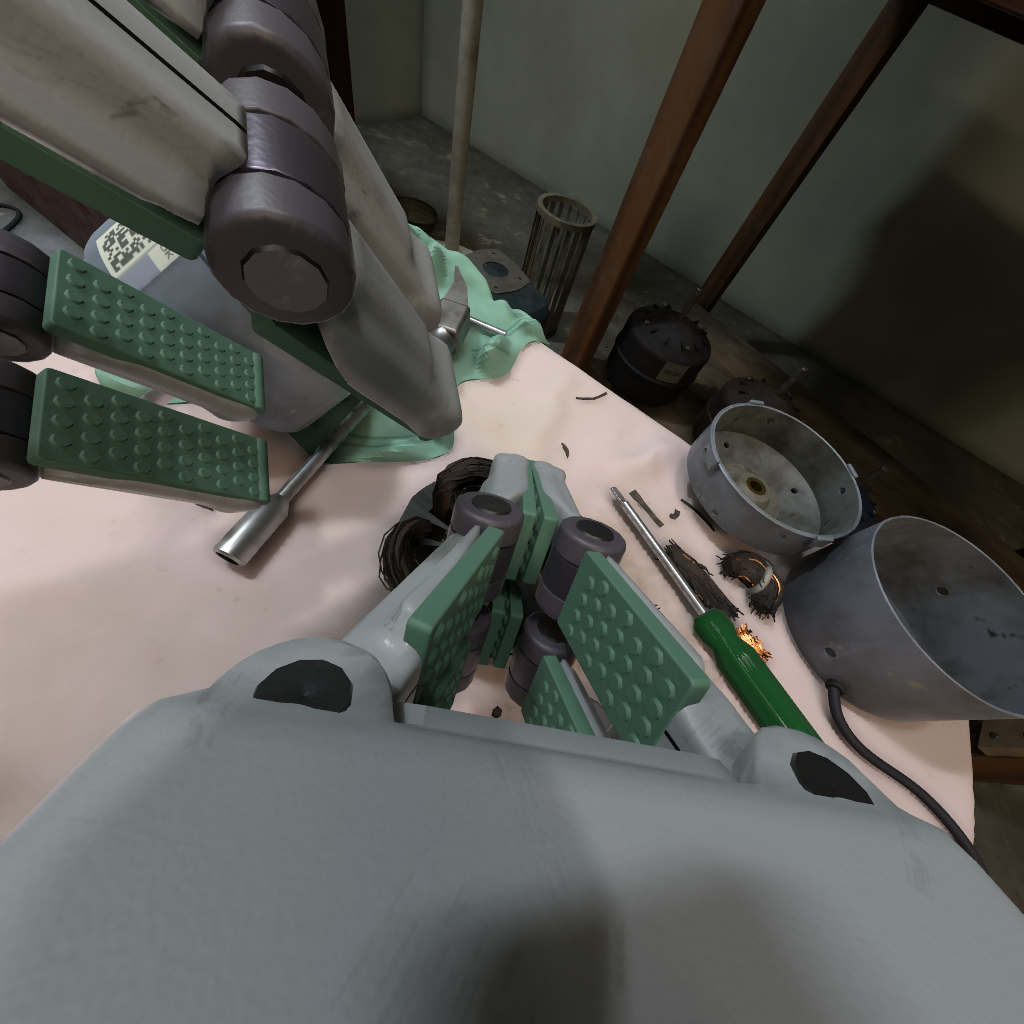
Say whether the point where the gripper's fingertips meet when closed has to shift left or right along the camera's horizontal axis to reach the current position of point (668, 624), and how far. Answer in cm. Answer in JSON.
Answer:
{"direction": "right", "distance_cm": 2.6}

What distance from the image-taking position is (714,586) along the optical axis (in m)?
0.23

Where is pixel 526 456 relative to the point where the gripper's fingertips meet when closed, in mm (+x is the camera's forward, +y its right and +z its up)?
(125, 10, 47)

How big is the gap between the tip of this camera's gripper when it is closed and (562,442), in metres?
0.16

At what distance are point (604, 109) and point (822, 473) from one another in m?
1.65

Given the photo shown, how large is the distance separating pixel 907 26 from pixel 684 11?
2.233ft

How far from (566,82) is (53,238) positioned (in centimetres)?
151.3

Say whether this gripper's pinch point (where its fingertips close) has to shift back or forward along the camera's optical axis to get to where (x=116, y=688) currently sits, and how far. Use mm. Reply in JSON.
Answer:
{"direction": "forward", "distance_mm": 24}

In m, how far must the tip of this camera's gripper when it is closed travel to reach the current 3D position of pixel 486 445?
0.14

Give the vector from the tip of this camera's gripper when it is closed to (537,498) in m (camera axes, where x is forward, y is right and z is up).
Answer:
(-0.024, 0.007, 0.014)

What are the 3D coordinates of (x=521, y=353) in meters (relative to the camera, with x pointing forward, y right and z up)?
(0.308, 0.008, 0.126)

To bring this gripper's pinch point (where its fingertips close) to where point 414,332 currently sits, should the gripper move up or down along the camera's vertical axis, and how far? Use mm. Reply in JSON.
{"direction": "up", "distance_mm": 43}

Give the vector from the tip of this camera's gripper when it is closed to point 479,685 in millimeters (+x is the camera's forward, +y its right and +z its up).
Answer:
(54, -15, -71)

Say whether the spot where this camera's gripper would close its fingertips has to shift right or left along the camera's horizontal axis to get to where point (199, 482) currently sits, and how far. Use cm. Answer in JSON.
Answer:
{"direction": "left", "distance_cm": 7.7}

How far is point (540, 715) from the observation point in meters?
0.09

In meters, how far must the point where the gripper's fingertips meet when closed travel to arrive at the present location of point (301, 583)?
0.12

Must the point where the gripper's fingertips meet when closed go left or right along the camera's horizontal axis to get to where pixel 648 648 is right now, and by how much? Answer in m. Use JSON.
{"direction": "right", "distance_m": 0.022}

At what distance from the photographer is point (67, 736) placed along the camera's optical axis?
0.468ft

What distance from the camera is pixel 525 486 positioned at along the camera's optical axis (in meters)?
0.10

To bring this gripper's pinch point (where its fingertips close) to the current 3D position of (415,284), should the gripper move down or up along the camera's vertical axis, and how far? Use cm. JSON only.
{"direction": "up", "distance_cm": 6.2}
